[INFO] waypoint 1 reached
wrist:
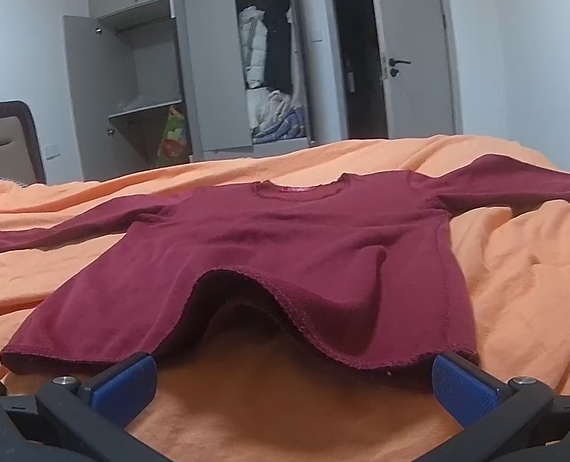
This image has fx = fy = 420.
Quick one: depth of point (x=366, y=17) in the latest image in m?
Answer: 3.02
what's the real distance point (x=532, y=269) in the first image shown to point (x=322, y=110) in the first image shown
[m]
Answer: 2.97
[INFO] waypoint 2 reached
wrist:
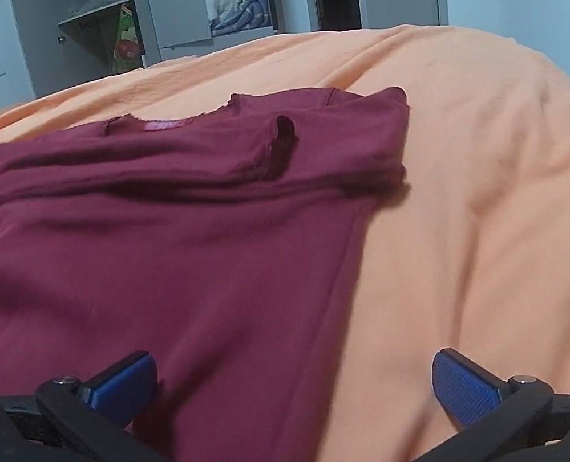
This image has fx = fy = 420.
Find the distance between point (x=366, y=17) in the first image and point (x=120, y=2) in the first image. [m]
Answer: 2.05
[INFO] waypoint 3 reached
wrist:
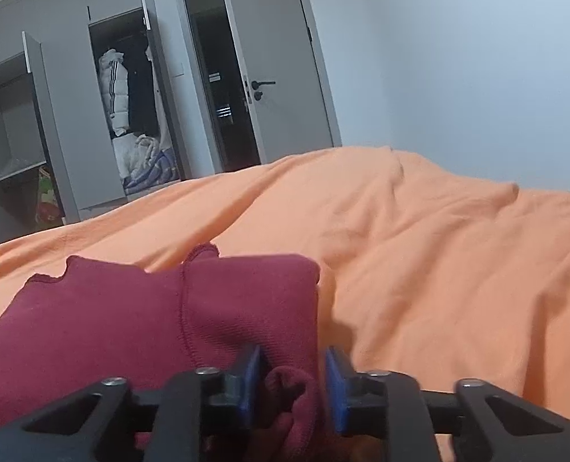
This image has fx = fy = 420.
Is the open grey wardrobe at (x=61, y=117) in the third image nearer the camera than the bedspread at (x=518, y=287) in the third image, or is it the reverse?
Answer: bedspread
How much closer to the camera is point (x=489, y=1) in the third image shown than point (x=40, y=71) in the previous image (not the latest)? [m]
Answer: 1.16
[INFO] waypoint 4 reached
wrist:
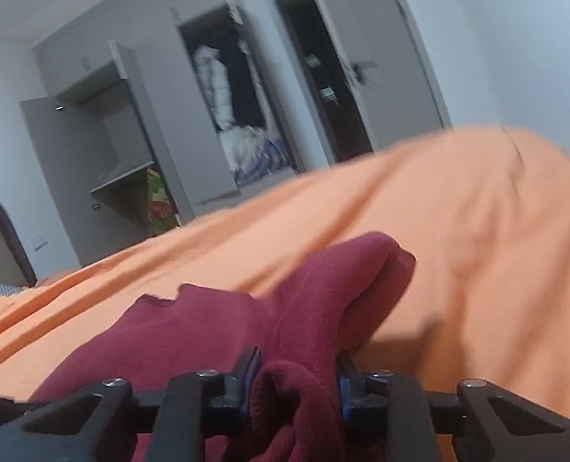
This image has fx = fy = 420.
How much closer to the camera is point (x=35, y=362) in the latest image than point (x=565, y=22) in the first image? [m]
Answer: 1.26
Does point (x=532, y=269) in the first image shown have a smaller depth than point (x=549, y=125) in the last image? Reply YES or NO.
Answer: YES
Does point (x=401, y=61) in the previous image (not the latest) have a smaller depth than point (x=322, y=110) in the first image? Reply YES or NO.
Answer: YES
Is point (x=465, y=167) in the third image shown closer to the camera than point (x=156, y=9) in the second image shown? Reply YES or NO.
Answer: YES
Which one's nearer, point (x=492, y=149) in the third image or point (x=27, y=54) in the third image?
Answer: point (x=492, y=149) in the third image
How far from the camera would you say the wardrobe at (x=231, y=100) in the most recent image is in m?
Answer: 3.08
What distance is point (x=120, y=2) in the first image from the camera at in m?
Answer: 3.06
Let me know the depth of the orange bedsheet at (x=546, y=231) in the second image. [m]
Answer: 0.17
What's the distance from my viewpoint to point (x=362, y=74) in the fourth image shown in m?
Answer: 2.30
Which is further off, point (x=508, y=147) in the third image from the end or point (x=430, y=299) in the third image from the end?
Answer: point (x=508, y=147) in the third image from the end
